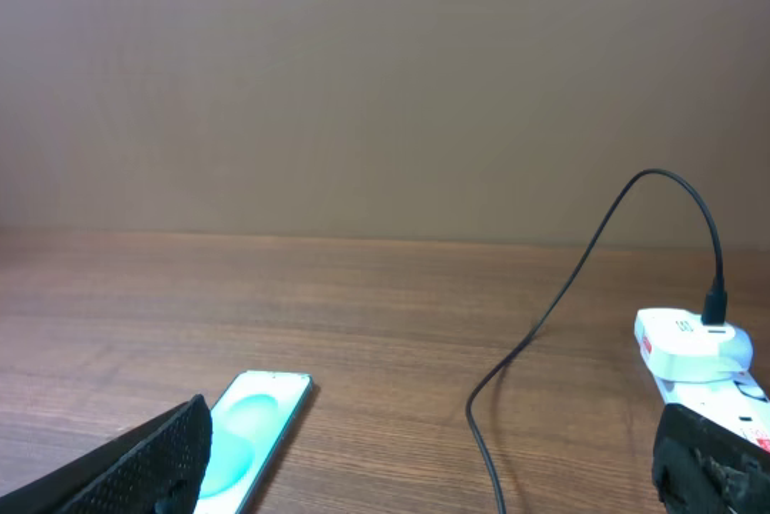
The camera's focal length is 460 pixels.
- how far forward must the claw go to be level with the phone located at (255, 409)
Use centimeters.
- Roughly 20.2 cm.
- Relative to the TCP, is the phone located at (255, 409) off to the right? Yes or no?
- No.
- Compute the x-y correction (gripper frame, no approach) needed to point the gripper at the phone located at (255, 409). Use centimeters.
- 13.8 cm to the left, 18.4 cm down.
